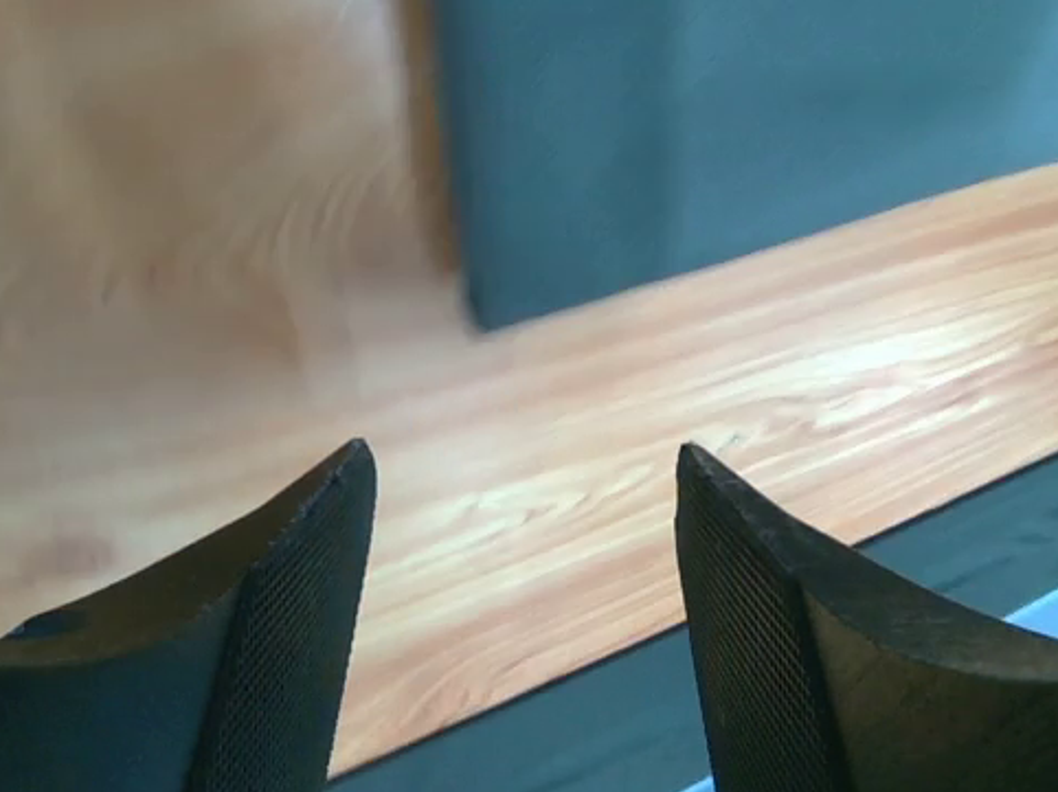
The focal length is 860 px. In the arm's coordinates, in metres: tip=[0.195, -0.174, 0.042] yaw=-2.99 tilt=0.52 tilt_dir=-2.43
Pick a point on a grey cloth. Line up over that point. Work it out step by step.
Grey cloth: at (736, 36)
Going straight down, the gripper lands at: (457, 373)
Gap right in the image ≈ 0.049 m
Gap up in the image ≈ 0.063 m
Image right, in the arm's axes = (cos(yaw), sin(yaw)) = (cos(-2.99), sin(-2.99)) = (-0.989, -0.151)
Image up, in the arm's axes = (-sin(yaw), cos(yaw)) = (0.151, -0.989)
Move = gap right * image right + gap up * image up = 0.049 * (-0.989, -0.151) + 0.063 * (0.151, -0.989) = (-0.039, -0.070) m
New position = tip + move = (0.195, -0.174) + (-0.039, -0.070) = (0.156, -0.244) m
Length of the move = sqrt((-0.039)^2 + (-0.070)^2) = 0.080 m
Lined up already (within 0.02 m)? 0.080 >= 0.02, so no
